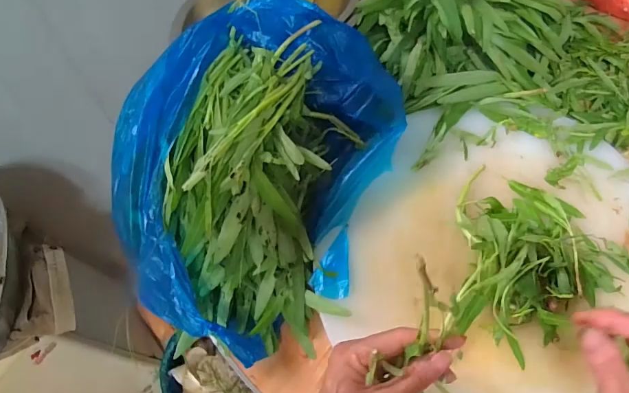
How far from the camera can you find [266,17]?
42.1cm

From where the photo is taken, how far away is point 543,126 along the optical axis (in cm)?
46.9

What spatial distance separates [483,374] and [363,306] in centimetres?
13.5

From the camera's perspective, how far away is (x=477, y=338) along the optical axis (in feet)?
1.214

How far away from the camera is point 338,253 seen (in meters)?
0.438

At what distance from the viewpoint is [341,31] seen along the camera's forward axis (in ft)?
1.396

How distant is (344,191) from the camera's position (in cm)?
44.8

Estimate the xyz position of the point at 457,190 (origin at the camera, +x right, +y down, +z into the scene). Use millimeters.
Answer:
(157, -9, 451)

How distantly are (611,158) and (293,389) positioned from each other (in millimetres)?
469

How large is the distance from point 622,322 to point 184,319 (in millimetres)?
363

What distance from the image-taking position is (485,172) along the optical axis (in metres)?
0.454

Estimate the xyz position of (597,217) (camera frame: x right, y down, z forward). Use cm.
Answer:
(31.9, 1.7, 40.5)

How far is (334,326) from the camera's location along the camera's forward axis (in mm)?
398

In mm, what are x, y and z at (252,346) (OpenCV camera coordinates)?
(-69, 150, 415)

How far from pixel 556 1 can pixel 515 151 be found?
228 millimetres

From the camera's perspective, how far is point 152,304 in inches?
15.08
